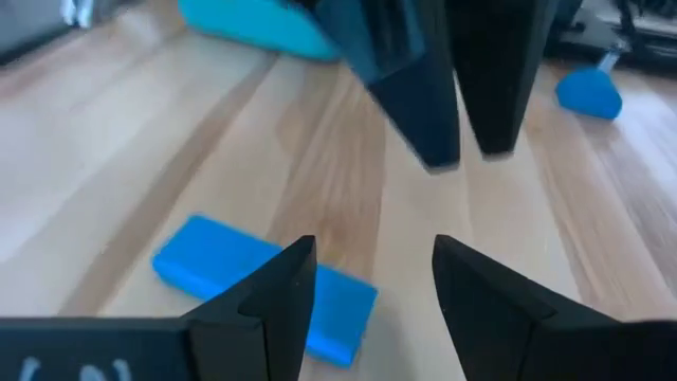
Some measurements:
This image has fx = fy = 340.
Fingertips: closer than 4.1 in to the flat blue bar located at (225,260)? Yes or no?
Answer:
Yes.
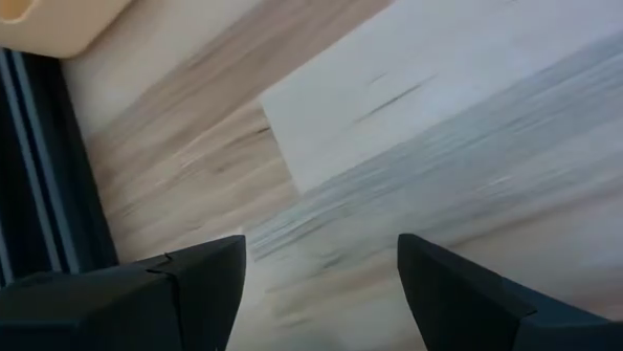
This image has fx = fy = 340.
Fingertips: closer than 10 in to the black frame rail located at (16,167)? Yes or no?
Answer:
Yes.
